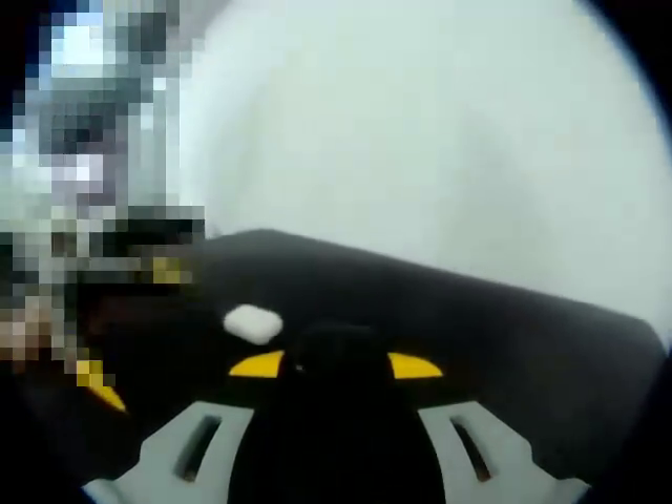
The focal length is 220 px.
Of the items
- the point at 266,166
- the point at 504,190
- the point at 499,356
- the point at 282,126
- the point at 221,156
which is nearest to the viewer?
the point at 499,356

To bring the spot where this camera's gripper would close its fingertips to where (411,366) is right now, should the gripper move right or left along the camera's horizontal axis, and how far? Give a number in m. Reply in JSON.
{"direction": "right", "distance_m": 0.023}

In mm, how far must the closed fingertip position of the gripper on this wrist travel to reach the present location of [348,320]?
122

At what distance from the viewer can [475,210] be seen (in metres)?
0.338

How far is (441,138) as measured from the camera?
33.4cm

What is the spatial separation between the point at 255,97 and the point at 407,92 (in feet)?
1.748

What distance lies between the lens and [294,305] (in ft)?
0.911

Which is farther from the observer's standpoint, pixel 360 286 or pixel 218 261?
pixel 218 261

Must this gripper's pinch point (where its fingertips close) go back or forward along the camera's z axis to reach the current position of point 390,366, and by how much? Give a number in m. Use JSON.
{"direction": "back", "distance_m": 0.035}

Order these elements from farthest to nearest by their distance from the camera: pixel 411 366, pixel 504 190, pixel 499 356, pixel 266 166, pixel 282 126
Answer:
1. pixel 266 166
2. pixel 282 126
3. pixel 504 190
4. pixel 499 356
5. pixel 411 366

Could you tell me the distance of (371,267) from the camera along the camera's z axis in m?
0.409

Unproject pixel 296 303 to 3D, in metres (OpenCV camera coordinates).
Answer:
(-0.052, 0.066, 0.282)

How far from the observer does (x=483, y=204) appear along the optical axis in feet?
1.065

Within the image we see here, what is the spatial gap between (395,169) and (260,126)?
48.1 cm

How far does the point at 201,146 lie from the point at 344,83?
919mm

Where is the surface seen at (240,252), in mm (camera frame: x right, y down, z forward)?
(-218, -2, 474)

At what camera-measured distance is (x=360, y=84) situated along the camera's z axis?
1.265 ft

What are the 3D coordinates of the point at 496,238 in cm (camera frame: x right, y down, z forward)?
(28.6, -2.6, 32.5)

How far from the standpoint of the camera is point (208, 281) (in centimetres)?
32.7

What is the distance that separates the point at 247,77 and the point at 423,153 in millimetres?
716

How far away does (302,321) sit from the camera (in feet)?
0.799

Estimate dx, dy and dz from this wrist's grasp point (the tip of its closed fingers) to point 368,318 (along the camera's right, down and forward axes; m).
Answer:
(0.026, 0.021, 0.125)

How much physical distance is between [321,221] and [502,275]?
44.0 cm

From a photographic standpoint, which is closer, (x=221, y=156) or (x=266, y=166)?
(x=266, y=166)

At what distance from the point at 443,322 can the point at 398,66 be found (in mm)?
475

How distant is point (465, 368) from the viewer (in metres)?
0.163
